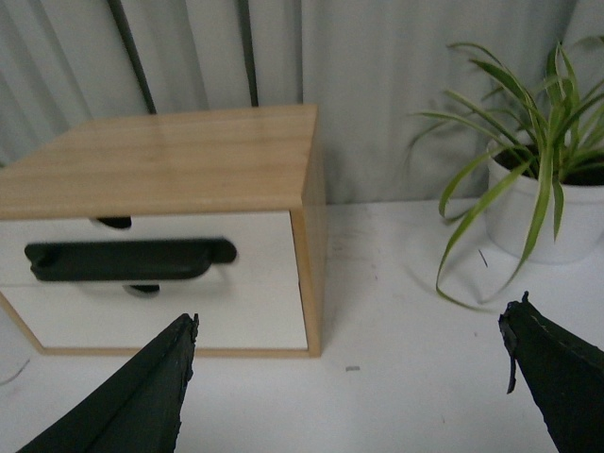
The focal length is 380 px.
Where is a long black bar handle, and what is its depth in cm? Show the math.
Pixel: (127, 260)
Edge pixels: (31, 263), (235, 258)
Size in the image = sqrt((235 - 31)^2 + (263 - 258)^2) = 204 px
Physical size: about 18.8 cm
Depth = focal length * physical size / size in the image = 380 * 18.8 / 204 = 35.0 cm
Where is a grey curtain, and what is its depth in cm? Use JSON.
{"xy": [377, 85], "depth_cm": 56.1}
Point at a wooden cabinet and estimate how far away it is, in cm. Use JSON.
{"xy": [180, 160], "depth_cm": 39.6}
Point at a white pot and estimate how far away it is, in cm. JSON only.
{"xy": [578, 225], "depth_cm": 47.5}
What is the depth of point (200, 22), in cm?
49.8
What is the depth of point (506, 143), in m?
0.515
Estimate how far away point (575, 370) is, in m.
0.076
